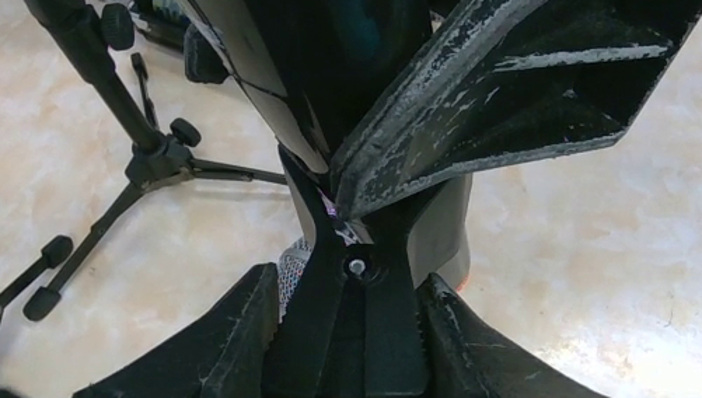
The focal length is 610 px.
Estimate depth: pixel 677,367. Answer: around 12.7 inches
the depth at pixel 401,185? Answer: around 4.3 inches
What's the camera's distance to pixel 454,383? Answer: around 3.7 inches
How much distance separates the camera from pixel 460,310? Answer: around 4.5 inches
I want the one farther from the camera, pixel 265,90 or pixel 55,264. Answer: pixel 55,264
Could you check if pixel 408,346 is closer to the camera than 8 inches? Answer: yes
